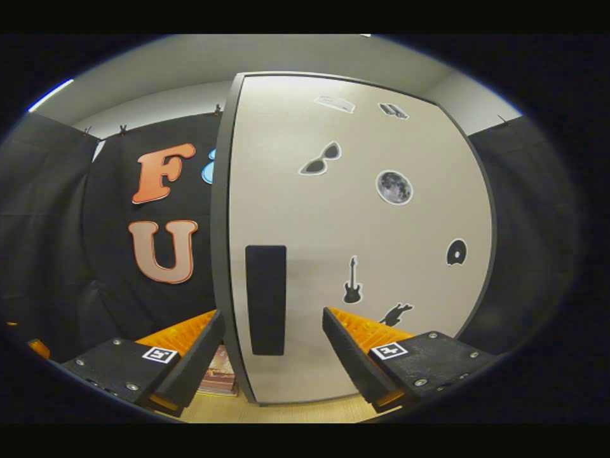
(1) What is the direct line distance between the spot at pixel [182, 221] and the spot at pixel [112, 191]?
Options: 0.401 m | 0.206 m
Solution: 0.401 m
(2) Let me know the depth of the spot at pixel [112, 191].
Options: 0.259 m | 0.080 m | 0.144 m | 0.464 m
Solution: 0.464 m
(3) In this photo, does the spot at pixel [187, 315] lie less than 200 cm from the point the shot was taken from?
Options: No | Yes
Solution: Yes
